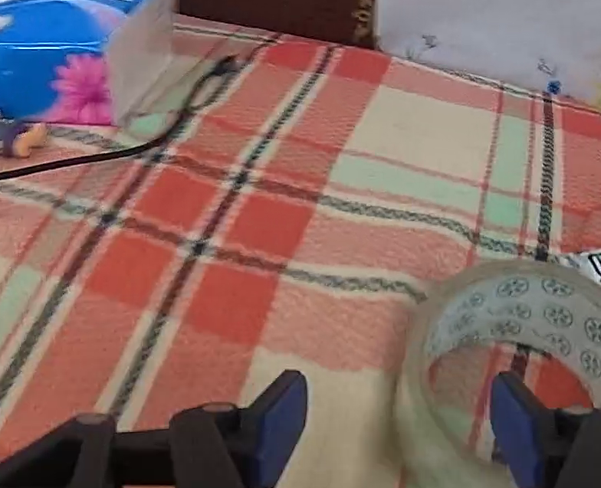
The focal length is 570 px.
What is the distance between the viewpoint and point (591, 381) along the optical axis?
0.630ft

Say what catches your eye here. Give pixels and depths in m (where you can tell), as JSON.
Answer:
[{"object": "blue tissue pack", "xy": [44, 57], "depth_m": 0.280}, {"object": "small toy", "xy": [2, 138], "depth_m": 0.288}, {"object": "plaid cloth", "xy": [182, 257], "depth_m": 0.246}, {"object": "clear tape roll", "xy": [539, 364]}]

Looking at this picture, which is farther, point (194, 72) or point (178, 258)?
point (194, 72)

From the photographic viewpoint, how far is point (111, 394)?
0.654ft

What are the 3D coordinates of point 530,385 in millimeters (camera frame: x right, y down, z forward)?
(87, 55, 203)

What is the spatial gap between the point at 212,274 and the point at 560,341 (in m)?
0.144

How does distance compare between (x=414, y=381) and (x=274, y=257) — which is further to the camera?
(x=274, y=257)

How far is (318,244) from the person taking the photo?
251 millimetres

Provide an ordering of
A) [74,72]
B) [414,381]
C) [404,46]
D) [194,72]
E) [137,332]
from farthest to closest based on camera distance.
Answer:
[404,46], [194,72], [74,72], [137,332], [414,381]

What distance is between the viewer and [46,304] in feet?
0.743

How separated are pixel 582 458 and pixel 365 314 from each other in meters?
0.148

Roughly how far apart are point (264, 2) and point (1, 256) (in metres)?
0.269

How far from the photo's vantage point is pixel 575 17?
326 mm

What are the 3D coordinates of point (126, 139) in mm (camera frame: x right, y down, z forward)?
(-97, -56, 301)

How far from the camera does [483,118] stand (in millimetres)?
325

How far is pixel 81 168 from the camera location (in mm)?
285

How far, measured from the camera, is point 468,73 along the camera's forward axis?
1.273 feet

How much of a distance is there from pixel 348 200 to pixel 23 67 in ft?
0.648
